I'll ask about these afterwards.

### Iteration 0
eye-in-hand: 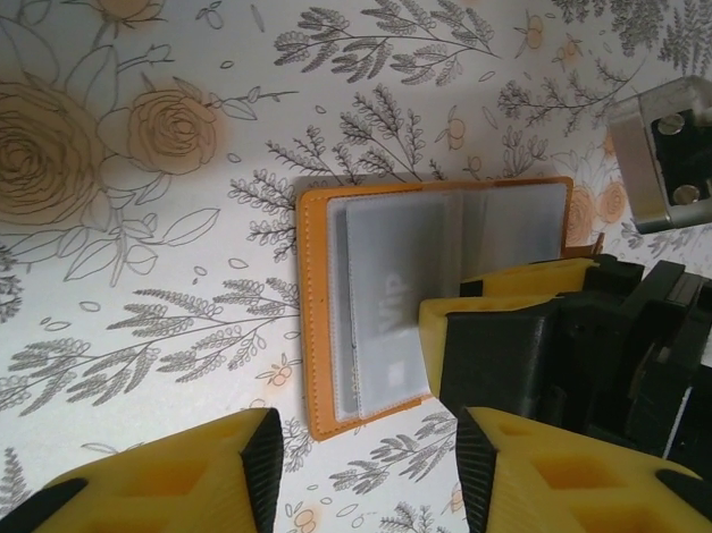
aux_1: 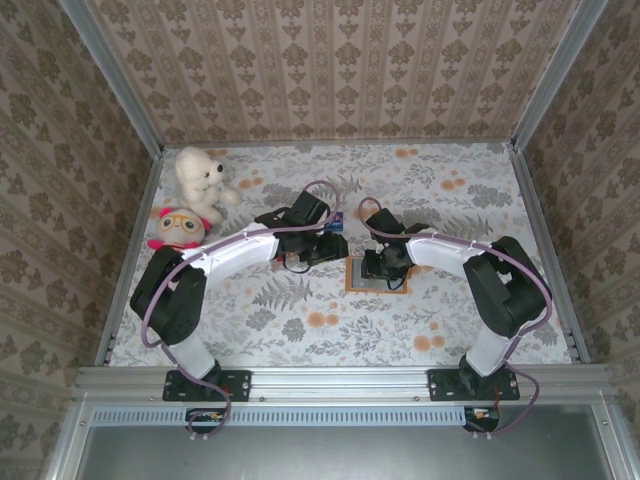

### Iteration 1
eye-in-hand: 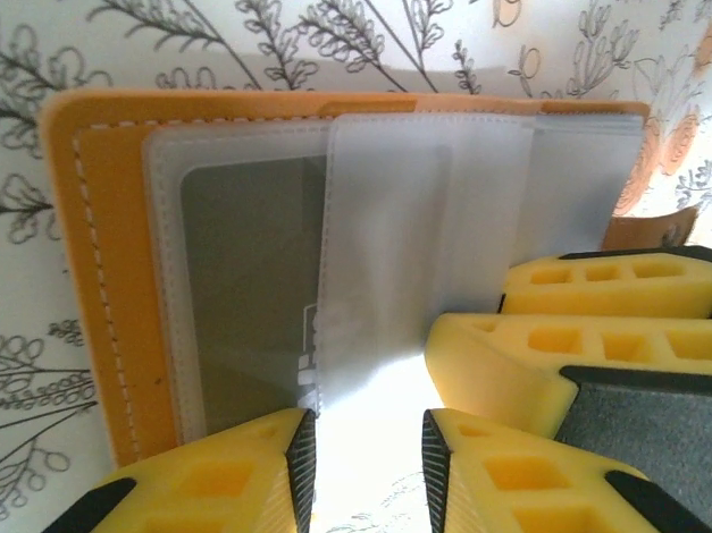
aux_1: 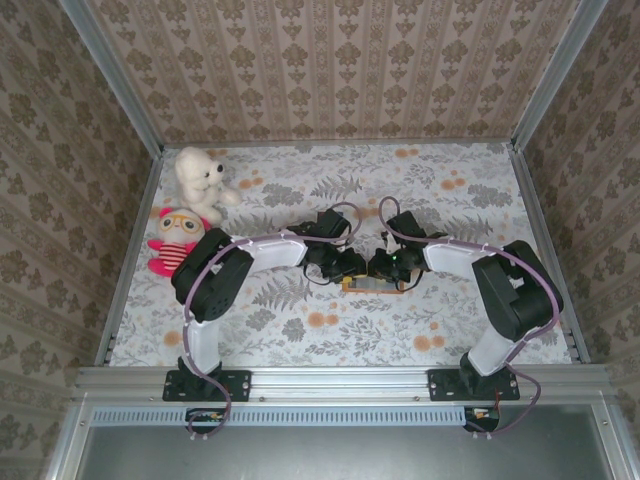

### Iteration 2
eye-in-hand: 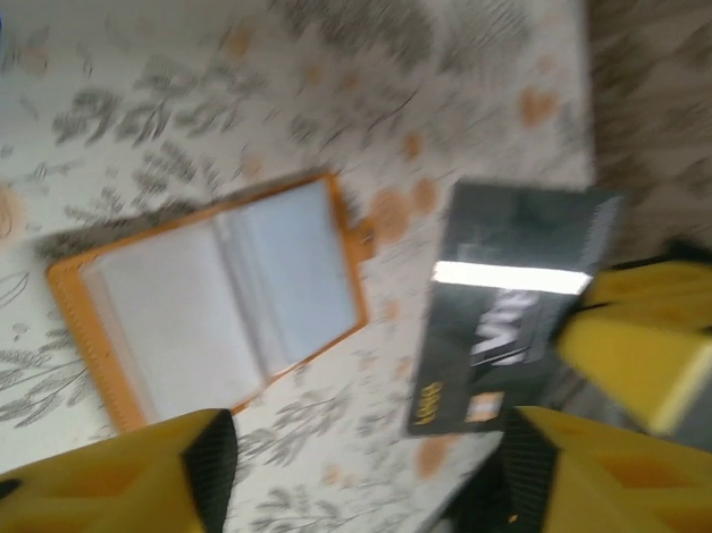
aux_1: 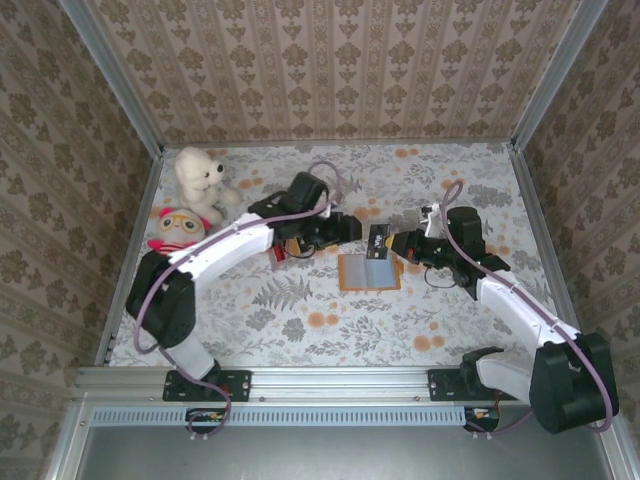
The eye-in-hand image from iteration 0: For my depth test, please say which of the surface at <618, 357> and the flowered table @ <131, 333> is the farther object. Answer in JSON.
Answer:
{"answer": "flowered table @ <131, 333>"}
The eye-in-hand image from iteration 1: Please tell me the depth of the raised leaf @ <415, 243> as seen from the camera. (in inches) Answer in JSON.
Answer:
{"answer_in": 3.6}
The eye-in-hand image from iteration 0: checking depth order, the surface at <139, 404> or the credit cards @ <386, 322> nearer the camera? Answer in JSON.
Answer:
{"answer": "surface at <139, 404>"}
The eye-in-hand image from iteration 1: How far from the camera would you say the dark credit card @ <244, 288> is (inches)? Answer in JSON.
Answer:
{"answer_in": 2.9}
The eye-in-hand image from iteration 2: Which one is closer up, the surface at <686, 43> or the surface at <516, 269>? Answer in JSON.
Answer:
{"answer": "surface at <516, 269>"}
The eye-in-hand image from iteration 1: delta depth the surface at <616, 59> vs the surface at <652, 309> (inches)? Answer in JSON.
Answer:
{"answer_in": 1.3}
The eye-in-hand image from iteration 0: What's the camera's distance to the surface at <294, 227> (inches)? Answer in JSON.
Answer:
{"answer_in": 6.6}
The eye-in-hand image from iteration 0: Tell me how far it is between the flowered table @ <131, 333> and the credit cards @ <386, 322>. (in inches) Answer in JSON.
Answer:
{"answer_in": 3.8}
